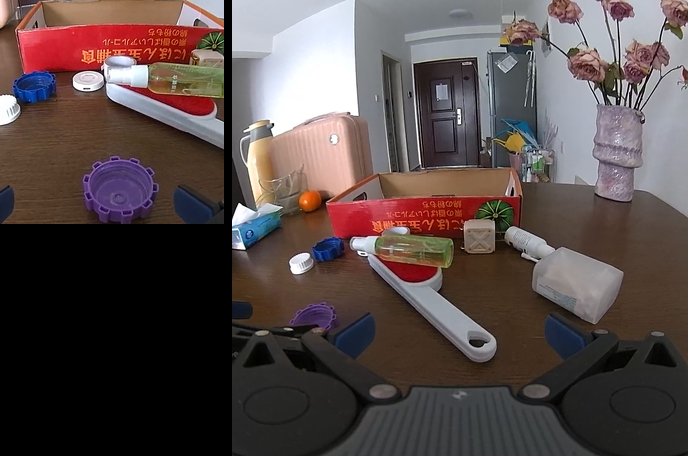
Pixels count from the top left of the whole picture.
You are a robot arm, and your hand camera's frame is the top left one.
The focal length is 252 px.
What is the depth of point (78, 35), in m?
0.326
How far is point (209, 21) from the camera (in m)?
0.405
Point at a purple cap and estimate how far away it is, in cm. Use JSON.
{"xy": [118, 193], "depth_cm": 18.7}
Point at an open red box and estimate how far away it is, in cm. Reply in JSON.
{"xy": [126, 49], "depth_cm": 34.4}
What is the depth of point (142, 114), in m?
0.279
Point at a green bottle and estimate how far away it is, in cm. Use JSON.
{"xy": [186, 76], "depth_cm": 23.5}
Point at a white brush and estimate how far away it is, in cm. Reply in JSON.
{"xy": [190, 120], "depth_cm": 23.4}
